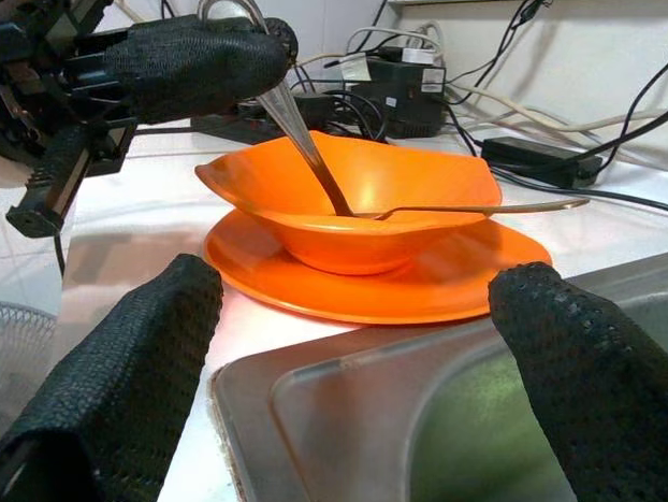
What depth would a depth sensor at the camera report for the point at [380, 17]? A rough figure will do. 800 millimeters
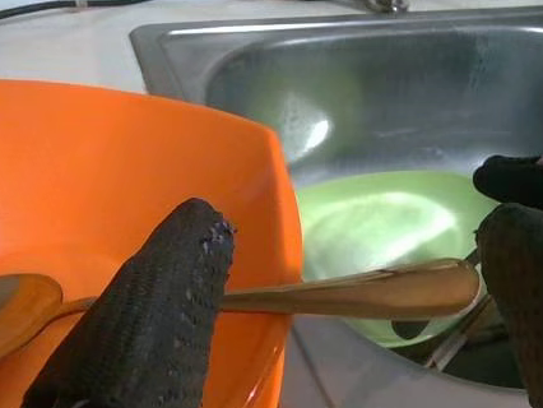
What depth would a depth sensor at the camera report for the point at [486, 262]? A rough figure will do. 97 millimeters
